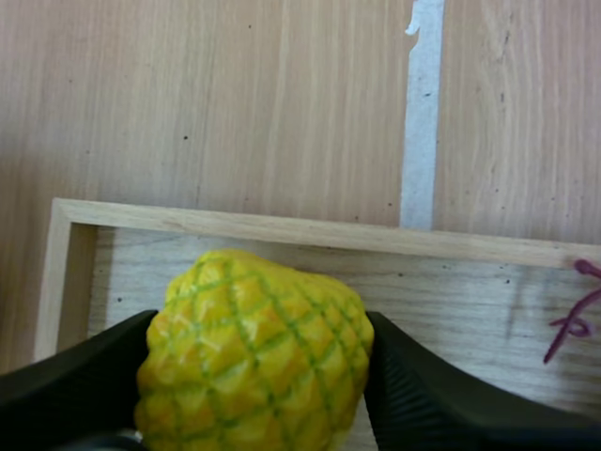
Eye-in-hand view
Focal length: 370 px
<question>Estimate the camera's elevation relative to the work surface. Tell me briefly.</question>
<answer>The camera is at 141 millimeters.</answer>
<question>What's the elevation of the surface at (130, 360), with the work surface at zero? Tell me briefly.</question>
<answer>Its height is 51 millimeters.</answer>
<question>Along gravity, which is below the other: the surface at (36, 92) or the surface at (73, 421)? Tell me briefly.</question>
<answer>The surface at (36, 92) is lower.</answer>
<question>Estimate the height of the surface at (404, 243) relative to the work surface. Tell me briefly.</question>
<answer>It's 24 millimeters up.</answer>
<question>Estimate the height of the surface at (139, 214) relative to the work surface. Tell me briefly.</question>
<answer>It's 24 millimeters up.</answer>
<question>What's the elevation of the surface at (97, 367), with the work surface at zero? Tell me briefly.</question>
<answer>Its height is 64 millimeters.</answer>
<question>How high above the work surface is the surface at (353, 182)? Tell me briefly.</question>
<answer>Its height is 0 millimeters.</answer>
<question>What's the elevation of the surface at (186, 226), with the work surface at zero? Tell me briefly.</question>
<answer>It's 24 millimeters up.</answer>
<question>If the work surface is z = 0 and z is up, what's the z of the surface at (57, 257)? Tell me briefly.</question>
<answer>It's 24 millimeters up.</answer>
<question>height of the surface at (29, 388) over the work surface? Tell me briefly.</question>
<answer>Its height is 81 millimeters.</answer>
